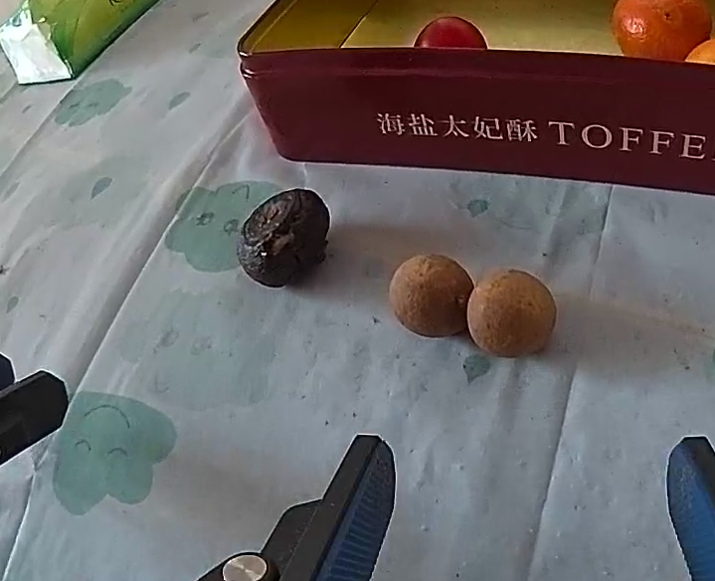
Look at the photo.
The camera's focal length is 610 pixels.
What is the depth value of the dark fruit seen at (282, 236)? Roughly is fine.
Answer:
19 cm
I'm trying to figure out how much farther back the red fruit seen at (450, 33) is than the red tin seen at (584, 133). Any idea? Roughly is fine.
Answer:
4 cm
How far away from the viewer does the spot at pixel (301, 5) sit? Roughly is fine.
Answer:
25 cm
